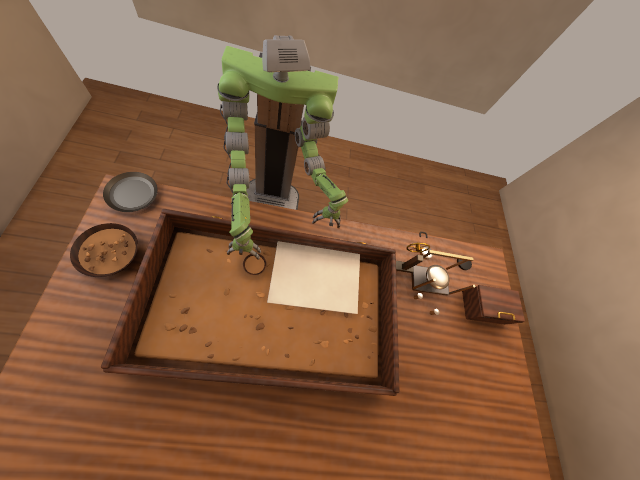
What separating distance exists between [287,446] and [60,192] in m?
2.517

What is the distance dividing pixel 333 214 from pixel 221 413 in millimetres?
1060

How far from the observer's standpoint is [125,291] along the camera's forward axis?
1267mm

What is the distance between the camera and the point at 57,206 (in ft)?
6.740

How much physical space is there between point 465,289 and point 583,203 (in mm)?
1775

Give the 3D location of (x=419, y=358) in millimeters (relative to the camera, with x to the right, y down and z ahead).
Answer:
(551, 657, 1447)

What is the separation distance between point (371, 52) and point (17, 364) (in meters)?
3.923

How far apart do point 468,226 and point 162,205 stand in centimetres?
289.1

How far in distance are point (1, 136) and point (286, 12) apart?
275.0cm

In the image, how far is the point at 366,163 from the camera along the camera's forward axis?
2.916 metres

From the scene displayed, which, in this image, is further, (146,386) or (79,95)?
(79,95)

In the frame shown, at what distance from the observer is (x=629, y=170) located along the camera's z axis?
2.009 m

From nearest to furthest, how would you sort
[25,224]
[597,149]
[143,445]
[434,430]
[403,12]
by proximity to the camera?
[143,445], [434,430], [25,224], [597,149], [403,12]

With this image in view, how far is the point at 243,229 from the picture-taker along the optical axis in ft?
3.522

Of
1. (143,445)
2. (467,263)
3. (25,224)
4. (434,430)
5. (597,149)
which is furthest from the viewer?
(597,149)

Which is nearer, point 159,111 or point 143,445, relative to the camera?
point 143,445

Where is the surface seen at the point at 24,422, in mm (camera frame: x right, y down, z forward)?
(-1154, 713, 1020)

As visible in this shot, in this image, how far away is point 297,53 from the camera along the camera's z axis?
1013mm

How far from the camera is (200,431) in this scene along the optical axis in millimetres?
1124

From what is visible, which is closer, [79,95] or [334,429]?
[334,429]

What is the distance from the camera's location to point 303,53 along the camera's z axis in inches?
40.21

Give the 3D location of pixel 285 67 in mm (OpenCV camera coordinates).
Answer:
(-135, -673, 1019)

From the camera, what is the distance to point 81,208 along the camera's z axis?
6.847 feet
